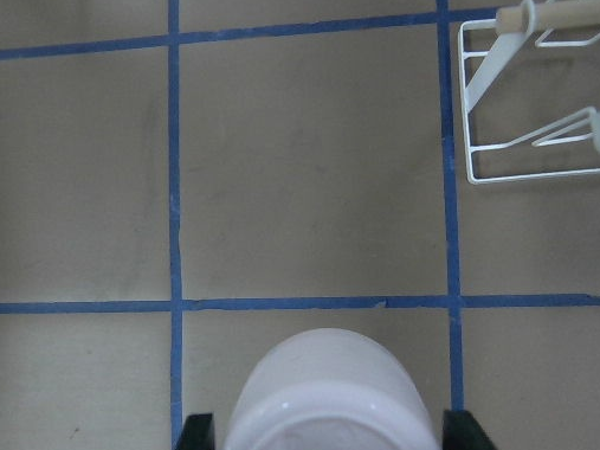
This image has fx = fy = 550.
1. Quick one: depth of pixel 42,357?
I'd say 493mm.
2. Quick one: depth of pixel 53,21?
I'd say 515mm.
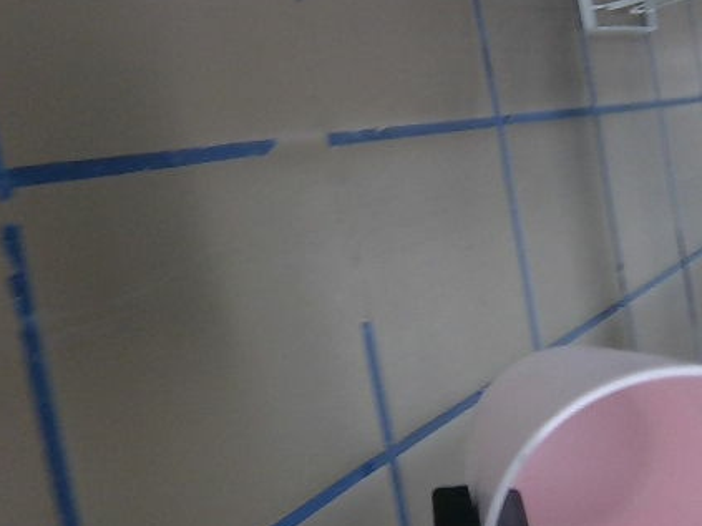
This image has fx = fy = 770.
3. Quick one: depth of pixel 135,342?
I'd say 434mm.
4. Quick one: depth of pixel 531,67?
I'd say 822mm.
